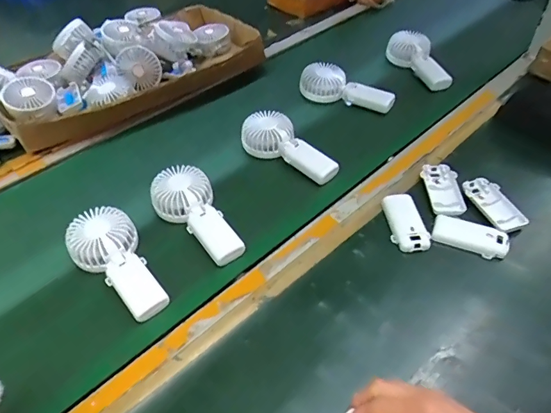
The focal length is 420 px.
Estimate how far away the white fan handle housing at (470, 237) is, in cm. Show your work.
Edges: (433, 225), (509, 250)
Real size ≈ 10.6 cm
Size in pixels = √((509 - 433)² + (250 - 225)²) = 80 px
Distance from the camera = focal length · real size / size in pixels = 420 · 10.6 / 80 = 55.6 cm
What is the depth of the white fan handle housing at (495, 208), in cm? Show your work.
Edges: (472, 179), (517, 230)
Real size ≈ 9.6 cm
Size in pixels = √((517 - 472)² + (230 - 179)²) = 68 px
Distance from the camera = focal length · real size / size in pixels = 420 · 9.6 / 68 = 59.3 cm
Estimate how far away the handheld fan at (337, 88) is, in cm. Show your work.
Edges: (300, 79), (395, 95)
Real size ≈ 18.4 cm
Size in pixels = √((395 - 300)² + (95 - 79)²) = 96 px
Distance from the camera = focal length · real size / size in pixels = 420 · 18.4 / 96 = 80.5 cm
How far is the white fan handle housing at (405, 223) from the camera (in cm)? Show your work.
Edges: (398, 194), (413, 252)
Real size ≈ 8.2 cm
Size in pixels = √((413 - 398)² + (252 - 194)²) = 60 px
Distance from the camera = focal length · real size / size in pixels = 420 · 8.2 / 60 = 57.4 cm
